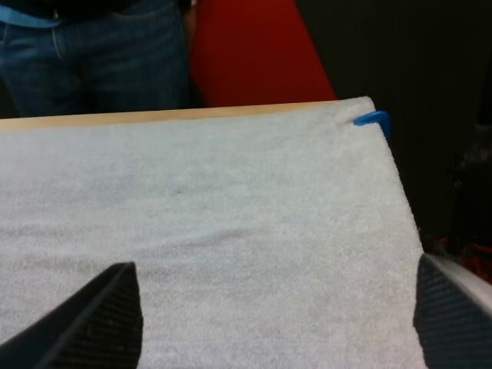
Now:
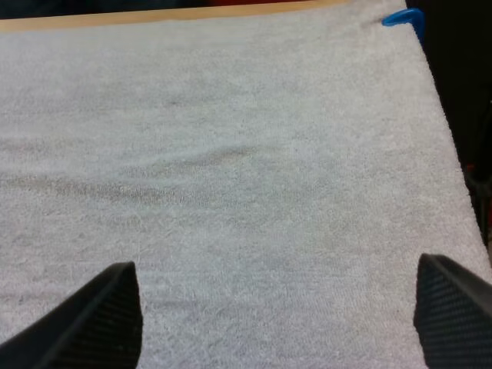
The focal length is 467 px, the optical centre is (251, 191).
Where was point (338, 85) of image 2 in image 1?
[318, 176]
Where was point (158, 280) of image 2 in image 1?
[168, 349]
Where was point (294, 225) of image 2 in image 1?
[284, 298]
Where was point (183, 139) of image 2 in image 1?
[187, 224]
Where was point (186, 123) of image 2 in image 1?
[189, 210]
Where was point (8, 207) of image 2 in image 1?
[35, 286]
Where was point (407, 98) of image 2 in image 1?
[375, 188]
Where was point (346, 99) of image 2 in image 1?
[325, 188]
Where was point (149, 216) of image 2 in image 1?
[159, 292]
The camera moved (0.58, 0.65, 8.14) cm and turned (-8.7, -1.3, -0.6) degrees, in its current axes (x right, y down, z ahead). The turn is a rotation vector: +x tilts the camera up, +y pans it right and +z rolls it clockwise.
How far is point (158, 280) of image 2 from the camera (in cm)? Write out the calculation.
Same point in image 1: (168, 349)
Lens distortion: small
With the camera's turn undone = (168, 349) rotated by (8.7, 1.3, 0.6) degrees = (181, 272)
Disparity in x = 181 − 158 = 23 px
Pixels from centre = 181 − 251 = -70 px
Depth = (focal length × move right − pixels from centre × move ahead) / disparity = (467 × 0.58 − (-70) × 8.14) / 23 = (270.86 − (-569.8)) / 23 = 840.66 / 23 = 36.6 cm
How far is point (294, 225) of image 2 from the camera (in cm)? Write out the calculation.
Same point in image 1: (284, 298)
Lens distortion: small
With the camera's turn undone = (284, 298) rotated by (8.7, 1.3, 0.6) degrees = (293, 226)
Disparity in x = 293 − 294 = -1 px, too small to triangulate
Estimated depth ≈ 39.5 cm
